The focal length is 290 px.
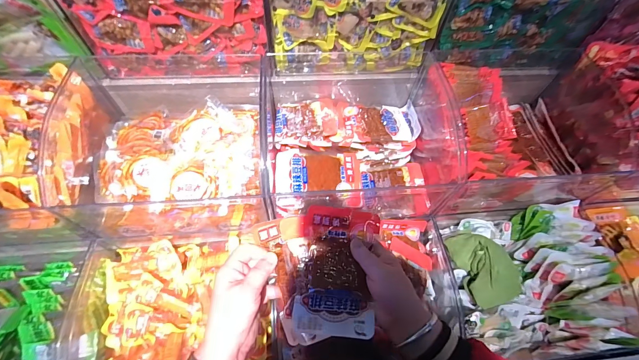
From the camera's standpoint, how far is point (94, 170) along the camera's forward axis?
19.25 inches

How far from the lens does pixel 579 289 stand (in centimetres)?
48.4

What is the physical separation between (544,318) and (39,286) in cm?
93.0

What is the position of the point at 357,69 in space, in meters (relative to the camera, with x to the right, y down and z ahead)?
(0.072, -0.211, 0.549)

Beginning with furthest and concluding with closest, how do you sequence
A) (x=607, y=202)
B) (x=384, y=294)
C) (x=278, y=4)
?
(x=607, y=202)
(x=278, y=4)
(x=384, y=294)

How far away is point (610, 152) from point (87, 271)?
3.018ft

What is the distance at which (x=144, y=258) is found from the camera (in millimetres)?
542

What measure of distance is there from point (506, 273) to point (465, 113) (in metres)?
0.28

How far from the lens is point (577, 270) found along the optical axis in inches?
19.03

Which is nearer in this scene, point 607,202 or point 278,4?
point 278,4

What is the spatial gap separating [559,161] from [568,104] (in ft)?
0.41

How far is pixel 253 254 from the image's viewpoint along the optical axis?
343 mm

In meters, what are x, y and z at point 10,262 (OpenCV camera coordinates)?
(-0.596, 0.159, 0.557)

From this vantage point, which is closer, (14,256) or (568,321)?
(568,321)

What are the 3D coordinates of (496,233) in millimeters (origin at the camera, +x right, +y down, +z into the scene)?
(345, 104, 565)

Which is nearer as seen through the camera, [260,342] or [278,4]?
[278,4]

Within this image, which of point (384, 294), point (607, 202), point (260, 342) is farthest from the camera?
point (607, 202)

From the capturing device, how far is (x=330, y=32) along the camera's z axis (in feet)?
1.58

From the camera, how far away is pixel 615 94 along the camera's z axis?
1.601ft

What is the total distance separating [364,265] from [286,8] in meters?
0.39

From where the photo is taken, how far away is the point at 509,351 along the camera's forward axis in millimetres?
497

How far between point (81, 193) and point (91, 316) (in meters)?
0.23

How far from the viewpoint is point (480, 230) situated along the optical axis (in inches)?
22.15
